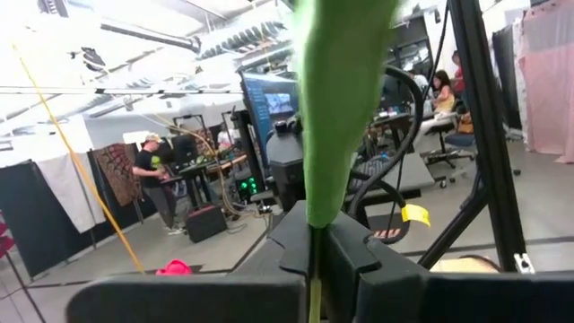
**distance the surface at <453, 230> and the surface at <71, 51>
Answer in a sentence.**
My estimate is 4.96 metres.

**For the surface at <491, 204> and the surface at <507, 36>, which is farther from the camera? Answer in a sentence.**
My answer is the surface at <507, 36>.

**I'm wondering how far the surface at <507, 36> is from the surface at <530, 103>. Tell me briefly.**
Around 0.98 metres, point to point.

